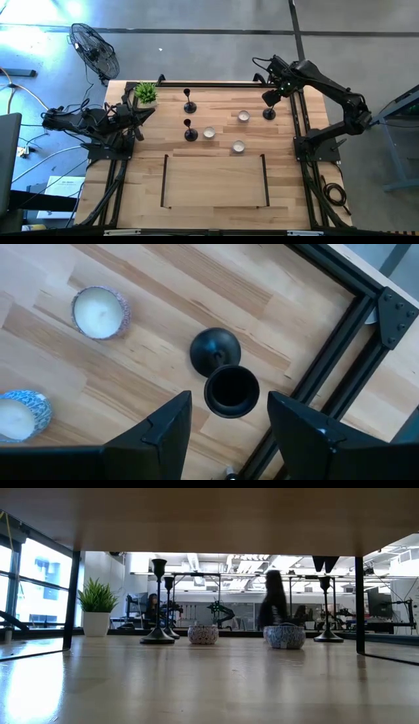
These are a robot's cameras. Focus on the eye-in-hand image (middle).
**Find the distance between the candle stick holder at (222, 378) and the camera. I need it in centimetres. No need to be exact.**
about 13cm

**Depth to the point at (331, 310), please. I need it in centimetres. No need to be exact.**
about 30cm

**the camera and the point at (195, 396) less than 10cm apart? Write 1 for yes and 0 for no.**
0

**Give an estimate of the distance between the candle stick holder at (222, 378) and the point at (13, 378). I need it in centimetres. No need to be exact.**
about 31cm

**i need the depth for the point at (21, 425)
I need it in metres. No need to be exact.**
about 0.26m

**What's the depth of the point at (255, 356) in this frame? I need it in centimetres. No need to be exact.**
about 30cm

